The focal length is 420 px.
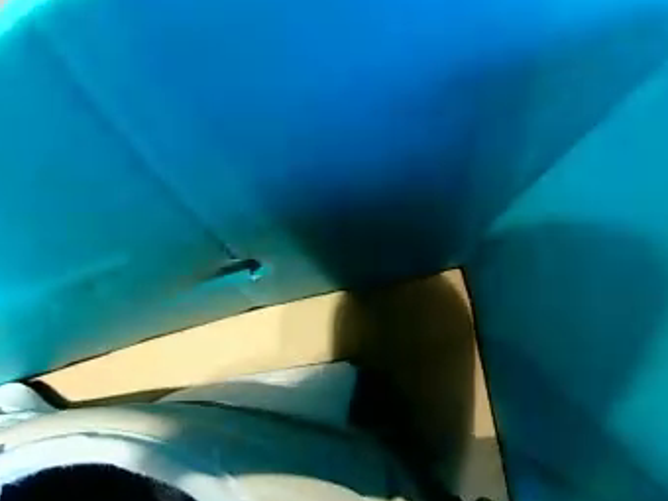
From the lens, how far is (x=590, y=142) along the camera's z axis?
0.060 m

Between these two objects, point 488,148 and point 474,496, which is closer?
point 488,148

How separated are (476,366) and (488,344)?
1.2 cm

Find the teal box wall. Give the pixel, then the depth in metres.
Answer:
[372,120], 0.056 metres

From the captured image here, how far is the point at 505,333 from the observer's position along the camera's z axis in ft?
0.376

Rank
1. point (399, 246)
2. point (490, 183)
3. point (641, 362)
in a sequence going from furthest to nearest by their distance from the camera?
point (399, 246) → point (490, 183) → point (641, 362)

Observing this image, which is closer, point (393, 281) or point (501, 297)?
point (501, 297)

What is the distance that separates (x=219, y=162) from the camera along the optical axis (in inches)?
2.29

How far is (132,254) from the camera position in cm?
7.9

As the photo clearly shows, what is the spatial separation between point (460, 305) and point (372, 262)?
0.046 m

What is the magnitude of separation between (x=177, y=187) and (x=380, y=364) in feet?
0.341

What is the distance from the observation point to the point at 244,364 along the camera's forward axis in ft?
0.479

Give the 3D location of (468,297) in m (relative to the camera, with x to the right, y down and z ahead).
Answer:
(0.049, 0.017, 0.146)

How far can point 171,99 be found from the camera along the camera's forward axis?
43mm

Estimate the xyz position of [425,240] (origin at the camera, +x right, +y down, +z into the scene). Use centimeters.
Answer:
(2.4, -0.3, 11.0)

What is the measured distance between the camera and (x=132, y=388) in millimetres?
148

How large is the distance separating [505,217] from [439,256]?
1.23 inches

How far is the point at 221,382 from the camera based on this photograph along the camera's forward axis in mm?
142
